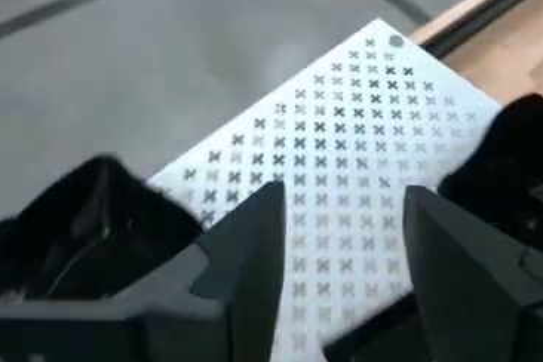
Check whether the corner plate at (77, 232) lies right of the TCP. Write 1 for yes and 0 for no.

0

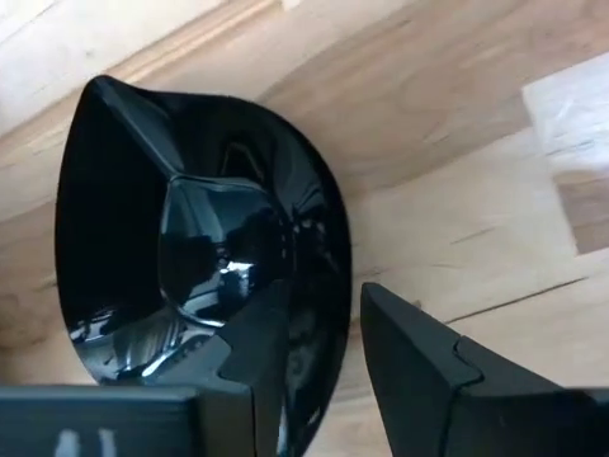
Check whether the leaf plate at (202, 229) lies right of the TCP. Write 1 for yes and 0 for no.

0

